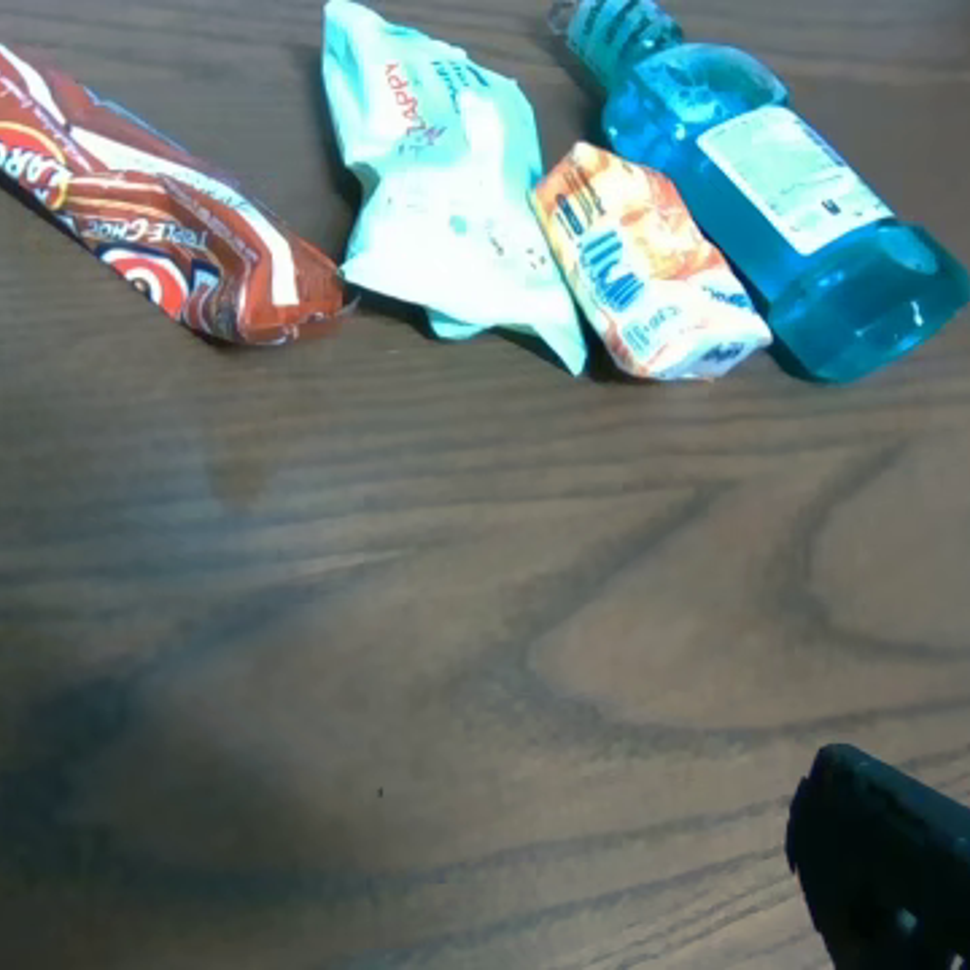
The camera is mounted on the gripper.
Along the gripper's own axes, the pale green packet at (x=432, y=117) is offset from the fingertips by 2 cm to the right, 6 cm up and 22 cm forward.
